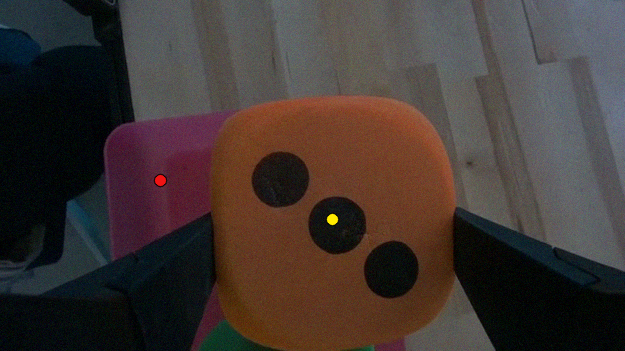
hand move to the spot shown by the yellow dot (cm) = 0.4 left / 0.9 up / 1.2 back
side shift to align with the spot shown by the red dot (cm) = 14.0 left
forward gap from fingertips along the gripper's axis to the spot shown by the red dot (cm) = 15.5
